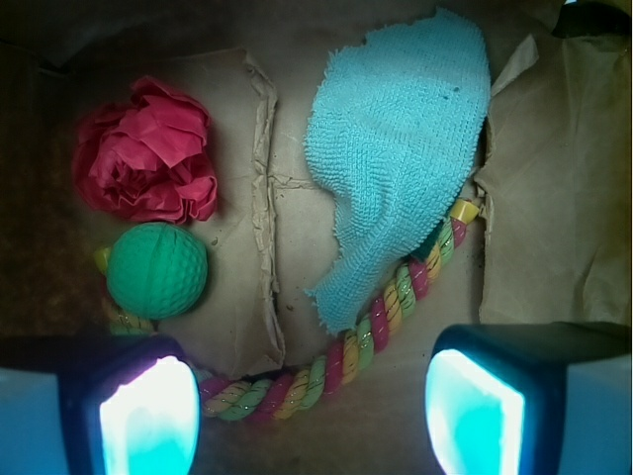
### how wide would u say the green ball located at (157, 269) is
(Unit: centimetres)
4.1 centimetres

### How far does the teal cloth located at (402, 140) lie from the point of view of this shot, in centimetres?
12.3 centimetres

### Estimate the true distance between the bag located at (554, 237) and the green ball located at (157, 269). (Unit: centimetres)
19.2 centimetres

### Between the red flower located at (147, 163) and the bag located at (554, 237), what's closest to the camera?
the red flower

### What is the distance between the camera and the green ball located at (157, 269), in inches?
5.1 inches

